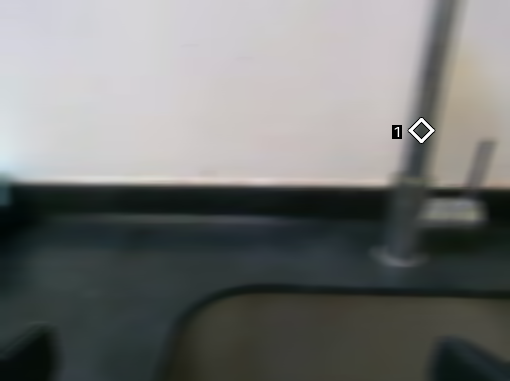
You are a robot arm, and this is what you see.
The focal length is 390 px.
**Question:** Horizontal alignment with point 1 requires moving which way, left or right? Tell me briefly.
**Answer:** Right, I think.

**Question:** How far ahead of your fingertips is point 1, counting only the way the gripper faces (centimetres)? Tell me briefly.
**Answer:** Roughly 28 centimetres.

